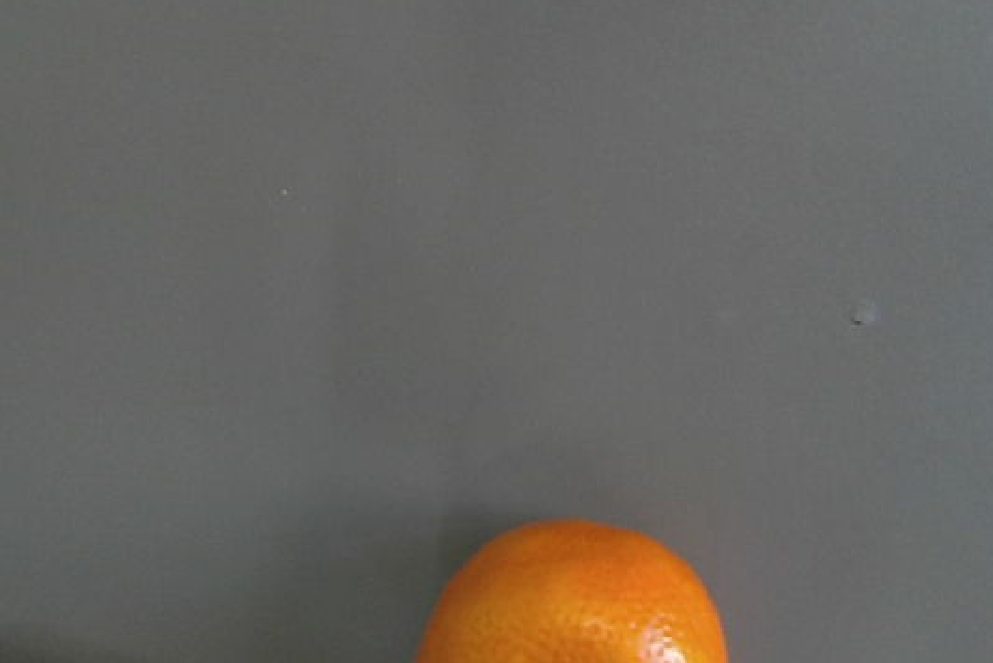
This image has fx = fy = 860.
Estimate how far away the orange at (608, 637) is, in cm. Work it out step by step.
True size ~ 6.7 cm
Edge pixels: (424, 637), (723, 637)
Apparent size = 723 - 424 = 299 px
Depth = focal length * true size / apparent size = 860 * 6.7 / 299 = 19.3 cm
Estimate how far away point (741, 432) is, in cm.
22.9
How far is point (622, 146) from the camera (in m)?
0.23
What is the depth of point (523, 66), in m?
0.23
